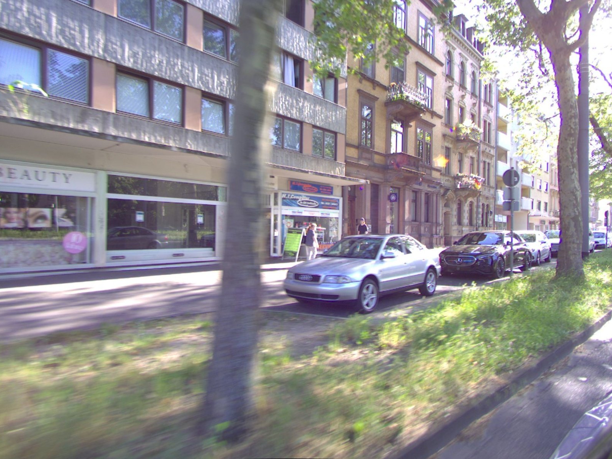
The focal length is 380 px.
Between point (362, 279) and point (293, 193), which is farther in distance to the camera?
point (293, 193)

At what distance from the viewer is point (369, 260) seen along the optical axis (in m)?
7.27

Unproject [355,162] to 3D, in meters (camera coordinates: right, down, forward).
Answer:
(2.64, -3.44, 20.24)

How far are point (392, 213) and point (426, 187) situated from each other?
3.31 m

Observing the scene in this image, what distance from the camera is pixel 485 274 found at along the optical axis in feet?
42.1

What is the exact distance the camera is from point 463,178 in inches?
1182

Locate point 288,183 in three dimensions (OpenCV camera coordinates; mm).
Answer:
(-756, -1958, 16648)

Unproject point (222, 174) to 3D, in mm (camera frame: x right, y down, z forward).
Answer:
(-3152, -1992, 14120)

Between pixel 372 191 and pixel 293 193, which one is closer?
pixel 293 193

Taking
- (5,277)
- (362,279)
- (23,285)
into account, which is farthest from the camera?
(5,277)

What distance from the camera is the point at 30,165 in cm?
971

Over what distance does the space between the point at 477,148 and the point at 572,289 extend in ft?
90.1

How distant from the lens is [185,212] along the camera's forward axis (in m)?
18.2

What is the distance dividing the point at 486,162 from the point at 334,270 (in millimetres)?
33469

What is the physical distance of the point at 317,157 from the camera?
17818 millimetres

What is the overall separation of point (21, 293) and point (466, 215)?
3091 centimetres

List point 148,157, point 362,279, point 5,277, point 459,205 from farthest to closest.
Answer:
point 459,205, point 148,157, point 5,277, point 362,279

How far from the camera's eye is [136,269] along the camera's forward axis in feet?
37.8

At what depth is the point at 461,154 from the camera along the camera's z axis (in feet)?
105

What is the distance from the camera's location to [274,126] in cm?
237

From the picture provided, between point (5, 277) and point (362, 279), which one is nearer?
point (362, 279)

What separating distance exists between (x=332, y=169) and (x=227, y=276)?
947 cm

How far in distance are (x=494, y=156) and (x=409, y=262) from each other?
3297cm
